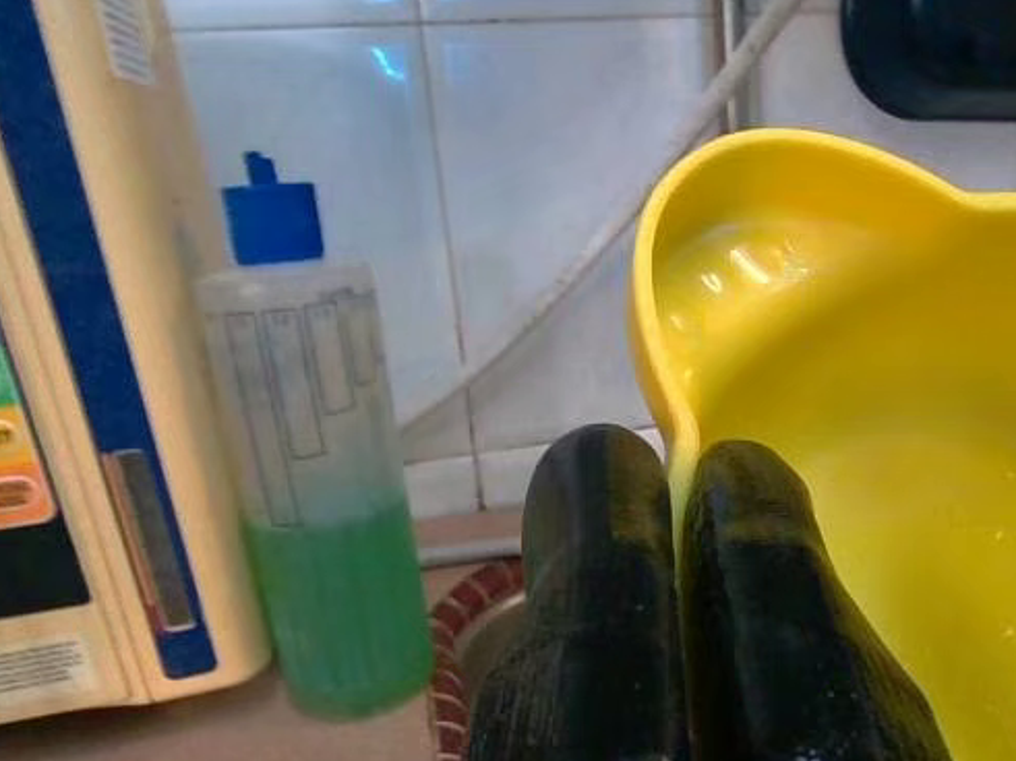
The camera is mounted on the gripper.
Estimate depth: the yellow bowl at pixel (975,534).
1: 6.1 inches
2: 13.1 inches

1

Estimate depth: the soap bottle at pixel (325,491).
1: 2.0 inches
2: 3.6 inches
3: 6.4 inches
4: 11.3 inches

4

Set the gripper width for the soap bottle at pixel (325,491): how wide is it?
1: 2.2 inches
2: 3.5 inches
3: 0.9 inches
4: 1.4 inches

1

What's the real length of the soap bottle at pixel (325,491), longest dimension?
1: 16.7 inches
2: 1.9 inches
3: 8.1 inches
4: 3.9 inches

3

